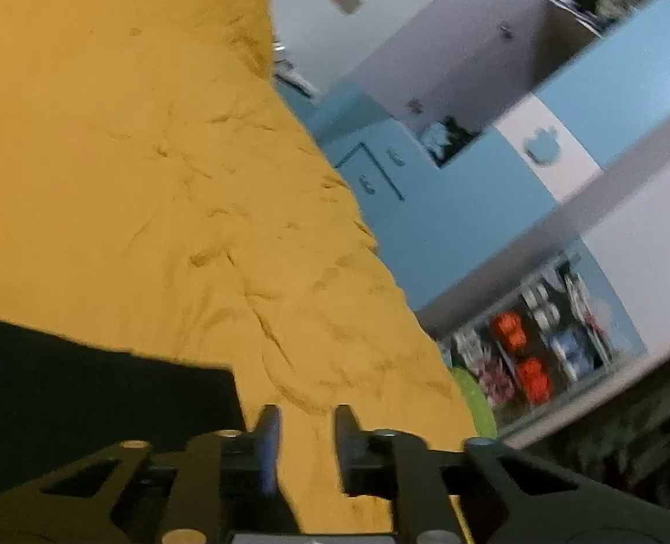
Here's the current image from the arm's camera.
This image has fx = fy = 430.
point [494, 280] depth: 173 cm
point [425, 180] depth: 172 cm
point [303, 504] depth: 31 cm
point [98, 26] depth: 59 cm
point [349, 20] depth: 180 cm
